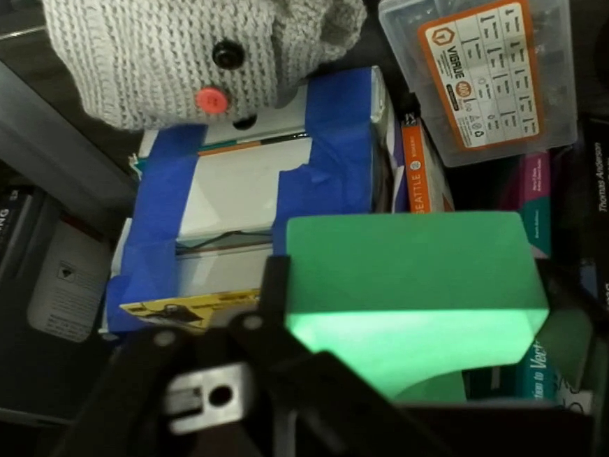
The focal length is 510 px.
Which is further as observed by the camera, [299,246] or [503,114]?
[503,114]

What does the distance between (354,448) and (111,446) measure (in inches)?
1.52

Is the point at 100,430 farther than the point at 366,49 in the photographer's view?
No

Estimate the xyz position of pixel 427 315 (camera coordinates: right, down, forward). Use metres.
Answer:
(0.033, 0.023, 0.137)

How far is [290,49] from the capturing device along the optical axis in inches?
11.35

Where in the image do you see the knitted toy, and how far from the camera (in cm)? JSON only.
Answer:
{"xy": [170, 52], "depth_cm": 28.9}

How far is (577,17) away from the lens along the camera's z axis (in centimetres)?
31.3

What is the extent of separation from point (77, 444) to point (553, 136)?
38.4cm

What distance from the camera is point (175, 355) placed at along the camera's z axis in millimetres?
105

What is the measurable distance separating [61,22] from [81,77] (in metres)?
0.041

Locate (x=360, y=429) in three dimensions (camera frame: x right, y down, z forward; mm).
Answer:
(9, 31, 80)

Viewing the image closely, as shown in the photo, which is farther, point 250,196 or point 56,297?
point 56,297

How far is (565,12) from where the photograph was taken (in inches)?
11.21

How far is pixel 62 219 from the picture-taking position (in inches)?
22.27

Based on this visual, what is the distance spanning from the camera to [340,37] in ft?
0.993

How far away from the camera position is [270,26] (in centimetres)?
26.9

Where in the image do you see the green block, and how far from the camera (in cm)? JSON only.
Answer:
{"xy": [418, 268], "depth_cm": 14.6}

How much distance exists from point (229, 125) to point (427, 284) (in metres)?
0.277

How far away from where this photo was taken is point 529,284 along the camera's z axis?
14.2 cm
